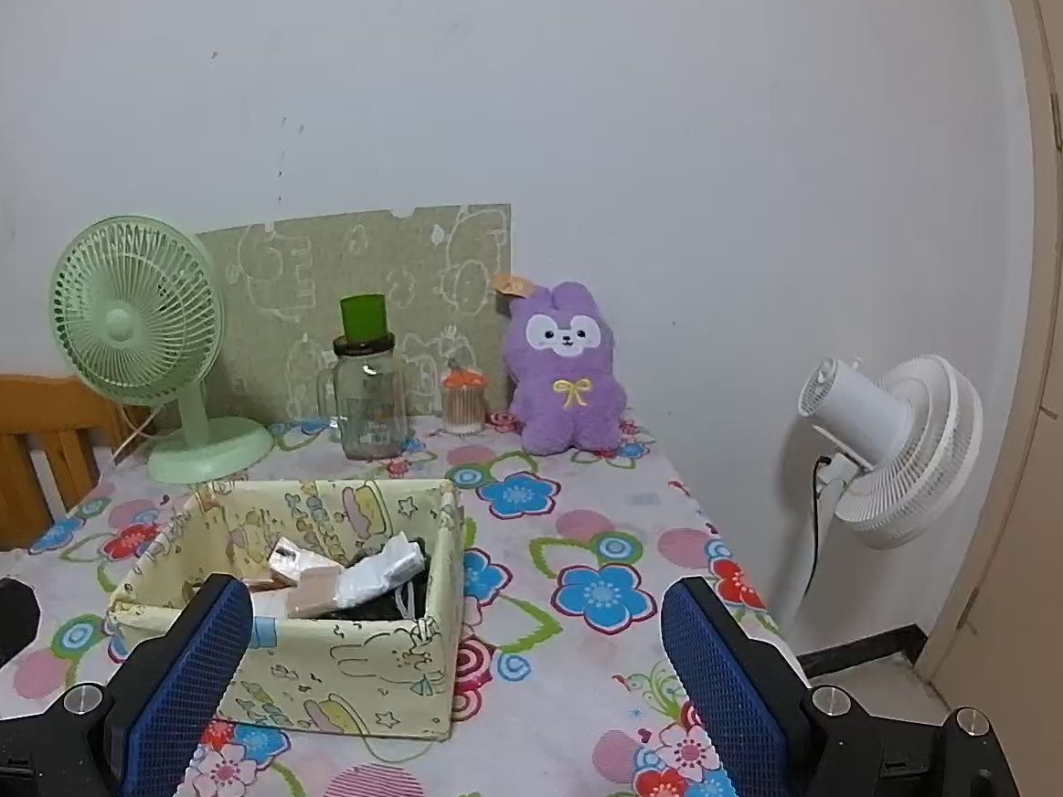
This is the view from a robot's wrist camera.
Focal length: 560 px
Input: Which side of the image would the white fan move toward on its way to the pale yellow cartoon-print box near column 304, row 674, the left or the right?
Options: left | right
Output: left
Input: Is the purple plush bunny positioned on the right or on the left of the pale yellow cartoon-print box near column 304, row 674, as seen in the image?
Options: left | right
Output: right
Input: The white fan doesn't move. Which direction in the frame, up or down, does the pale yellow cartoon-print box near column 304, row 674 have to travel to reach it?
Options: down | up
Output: up
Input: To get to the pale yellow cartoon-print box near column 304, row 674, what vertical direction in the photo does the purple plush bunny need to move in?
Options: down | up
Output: down
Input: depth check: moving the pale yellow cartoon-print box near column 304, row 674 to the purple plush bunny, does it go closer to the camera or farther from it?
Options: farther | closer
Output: farther
